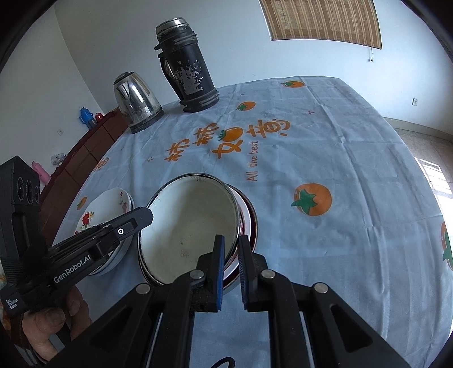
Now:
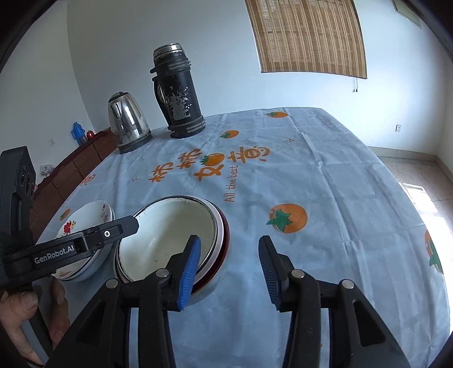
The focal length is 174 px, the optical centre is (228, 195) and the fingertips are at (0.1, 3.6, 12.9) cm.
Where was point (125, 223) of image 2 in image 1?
[138, 216]
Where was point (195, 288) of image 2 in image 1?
[226, 282]
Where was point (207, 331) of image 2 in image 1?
[234, 317]
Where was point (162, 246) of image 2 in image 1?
[185, 227]
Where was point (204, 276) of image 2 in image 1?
[235, 268]
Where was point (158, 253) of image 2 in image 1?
[182, 234]
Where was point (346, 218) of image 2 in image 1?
[369, 202]
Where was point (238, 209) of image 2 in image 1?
[262, 189]
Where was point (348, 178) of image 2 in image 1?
[371, 158]
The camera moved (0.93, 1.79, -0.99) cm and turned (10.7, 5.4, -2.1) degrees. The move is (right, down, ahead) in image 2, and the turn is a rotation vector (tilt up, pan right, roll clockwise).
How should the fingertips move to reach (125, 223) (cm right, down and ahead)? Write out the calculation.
Same point in image 1: (138, 216)
Lens distortion: large, but it mostly cancels out here
With the camera's turn undone = (138, 216) rotated by (-10.7, -5.4, 2.1) degrees = (110, 248)
Shift in y = 248 - 223 = 25 px
Pixels from centre = 248 - 195 = 53 px
Depth = (focal length · move down - pixels from centre · move ahead) / shift = (174 · 1.79 - 53 · (-0.99)) / 25 = (311.46 - (-52.47)) / 25 = 363.93 / 25 = 14.6 cm
Right of the camera ≈ -10.0 cm
Down from the camera ≈ 2.7 cm
From the fingertips = (right, down, depth) - fingertips = (-10.0, 2.7, 14.6) - (0.1, 3.6, 12.9) = (-10.1, -0.9, 1.7) cm
Between the fingers? no
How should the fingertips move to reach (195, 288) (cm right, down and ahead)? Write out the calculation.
Same point in image 1: (226, 282)
Lens distortion: large, but it mostly cancels out here
With the camera's turn undone = (226, 282) rotated by (-10.7, -5.4, 2.1) degrees = (204, 328)
Shift in y = 328 - 288 = 40 px
Pixels from centre = 328 - 195 = 133 px
Depth = (focal length · move down - pixels from centre · move ahead) / shift = (174 · 1.79 - 133 · (-0.99)) / 40 = (311.46 - (-131.67)) / 40 = 443.13 / 40 = 11.1 cm
Right of the camera ≈ -2.4 cm
Down from the camera ≈ 6.7 cm
From the fingertips = (right, down, depth) - fingertips = (-2.4, 6.7, 11.1) - (0.1, 3.6, 12.9) = (-2.5, 3.1, -1.8) cm
Between the fingers? no
